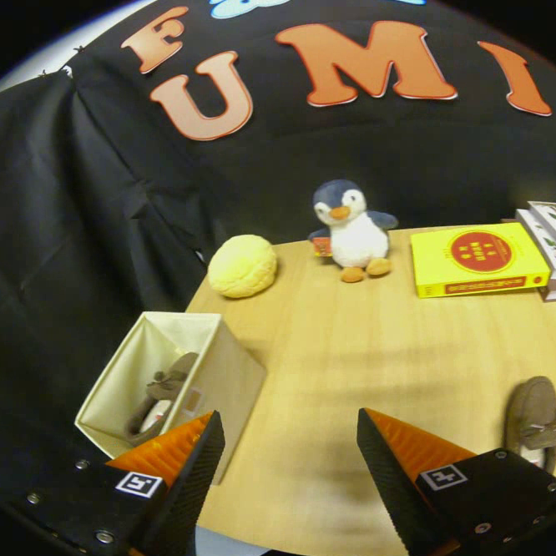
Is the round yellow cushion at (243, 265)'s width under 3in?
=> No
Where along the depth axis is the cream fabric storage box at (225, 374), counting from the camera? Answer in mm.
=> I'd estimate 348mm.
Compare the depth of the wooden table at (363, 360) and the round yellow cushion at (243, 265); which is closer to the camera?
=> The wooden table is nearer.
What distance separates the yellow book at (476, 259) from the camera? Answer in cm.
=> Depth: 42cm.
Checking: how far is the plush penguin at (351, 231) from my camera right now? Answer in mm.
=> About 506mm from the camera.
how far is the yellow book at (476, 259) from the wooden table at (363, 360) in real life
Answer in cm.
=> roughly 31cm
